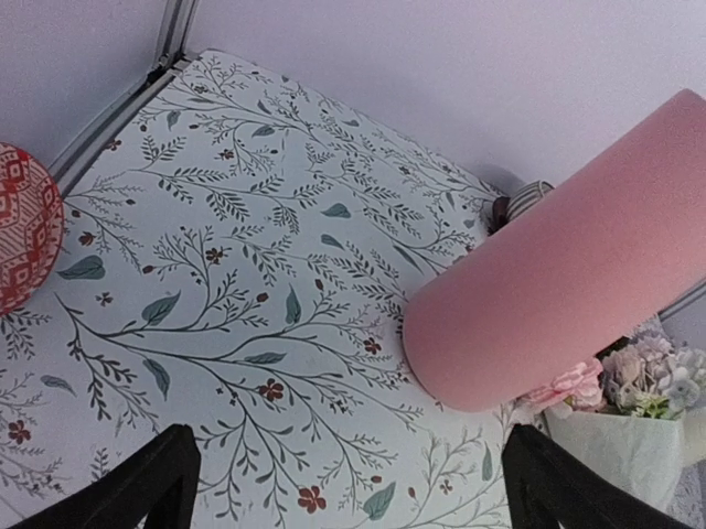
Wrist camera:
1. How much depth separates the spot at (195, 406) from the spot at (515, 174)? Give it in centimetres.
~33.3 centimetres
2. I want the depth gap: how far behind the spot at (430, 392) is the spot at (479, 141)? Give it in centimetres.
~22.6 centimetres
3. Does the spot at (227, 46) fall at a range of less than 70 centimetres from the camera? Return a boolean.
true
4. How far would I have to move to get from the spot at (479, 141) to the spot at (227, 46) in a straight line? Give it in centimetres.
~37.2 centimetres
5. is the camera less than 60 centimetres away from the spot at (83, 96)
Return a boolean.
true
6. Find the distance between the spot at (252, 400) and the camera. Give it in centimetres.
~22.1 centimetres
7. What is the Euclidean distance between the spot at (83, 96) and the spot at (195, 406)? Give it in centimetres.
~30.9 centimetres
